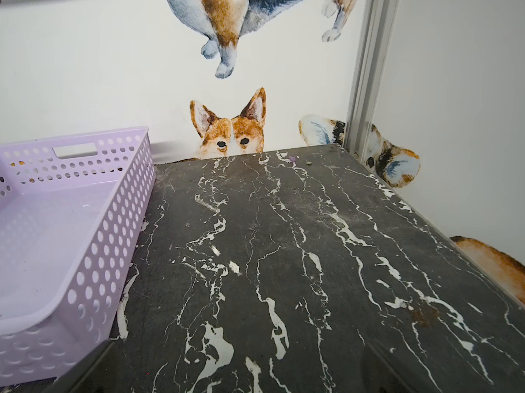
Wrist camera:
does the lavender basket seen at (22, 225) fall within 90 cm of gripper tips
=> yes
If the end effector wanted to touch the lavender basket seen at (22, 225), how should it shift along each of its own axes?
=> 31.7 cm left, then 8.4 cm down, then 24.2 cm forward
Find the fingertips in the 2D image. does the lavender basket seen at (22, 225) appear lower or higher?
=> higher
